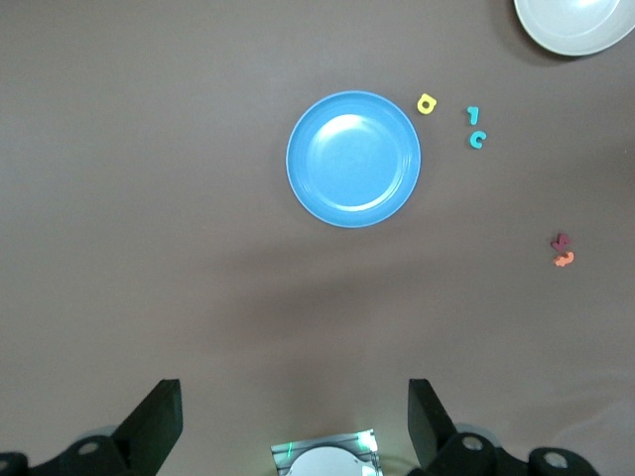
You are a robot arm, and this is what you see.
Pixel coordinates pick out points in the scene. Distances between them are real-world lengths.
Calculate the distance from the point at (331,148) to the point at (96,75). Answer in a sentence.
My estimate is 14.1 inches.
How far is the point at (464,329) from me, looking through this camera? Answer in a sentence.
Its depth is about 26.0 inches.
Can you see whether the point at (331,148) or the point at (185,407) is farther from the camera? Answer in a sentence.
The point at (185,407) is further.
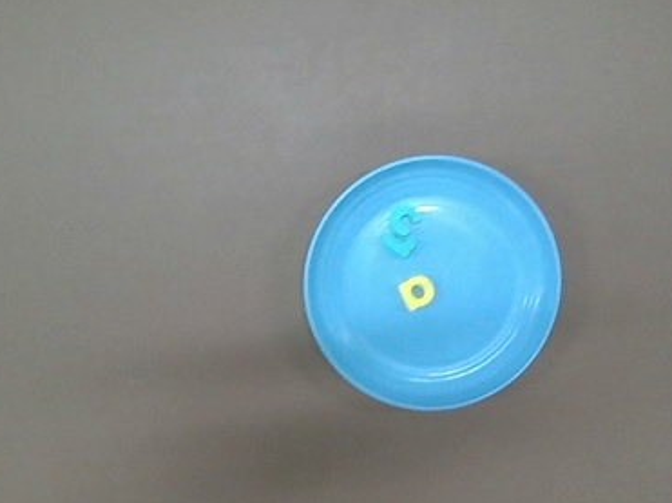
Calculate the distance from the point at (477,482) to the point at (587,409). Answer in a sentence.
My estimate is 4.3 inches.
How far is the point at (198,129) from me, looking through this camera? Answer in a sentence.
Its depth is about 21.7 inches.
